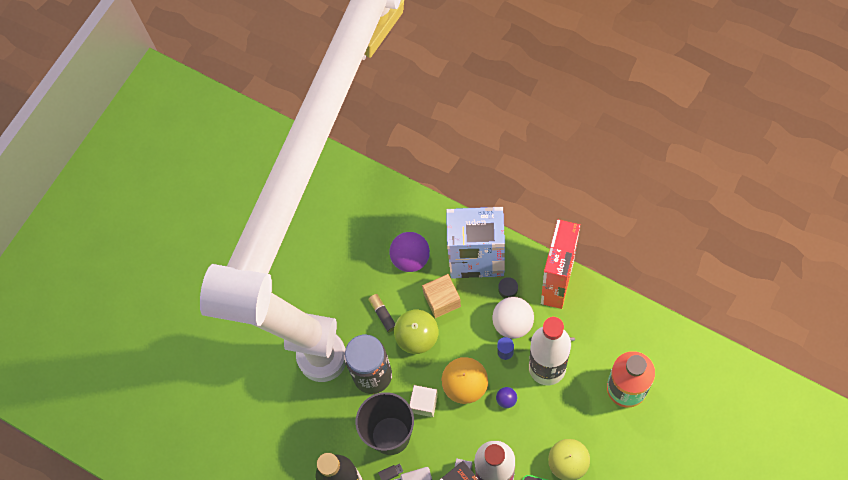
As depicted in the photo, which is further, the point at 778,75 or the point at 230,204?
the point at 778,75

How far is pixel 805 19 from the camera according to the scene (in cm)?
292.9

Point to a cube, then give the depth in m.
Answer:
(423, 401), 1.931 m

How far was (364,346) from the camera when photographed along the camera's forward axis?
6.110 ft

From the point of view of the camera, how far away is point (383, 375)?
1906 millimetres

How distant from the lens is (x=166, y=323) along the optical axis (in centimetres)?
204.0

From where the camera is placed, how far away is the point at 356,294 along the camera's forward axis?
203.9 cm

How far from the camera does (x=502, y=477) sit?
5.894 ft

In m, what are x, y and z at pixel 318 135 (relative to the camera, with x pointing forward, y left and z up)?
(1.542, 0.133, 0.131)

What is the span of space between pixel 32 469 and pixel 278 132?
103.5 cm

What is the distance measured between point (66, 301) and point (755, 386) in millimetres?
1142

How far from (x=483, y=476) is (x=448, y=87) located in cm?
132.5

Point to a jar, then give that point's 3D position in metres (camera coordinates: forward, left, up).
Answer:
(368,364), at (1.852, 0.084, -0.188)

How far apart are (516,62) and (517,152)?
236mm

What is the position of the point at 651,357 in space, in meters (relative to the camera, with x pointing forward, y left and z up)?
(1.974, -0.366, -0.189)

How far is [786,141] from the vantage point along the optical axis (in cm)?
282.1

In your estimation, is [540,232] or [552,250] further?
[540,232]

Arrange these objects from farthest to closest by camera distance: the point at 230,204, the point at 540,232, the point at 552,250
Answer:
1. the point at 540,232
2. the point at 230,204
3. the point at 552,250

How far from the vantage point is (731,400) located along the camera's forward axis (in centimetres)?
194.2
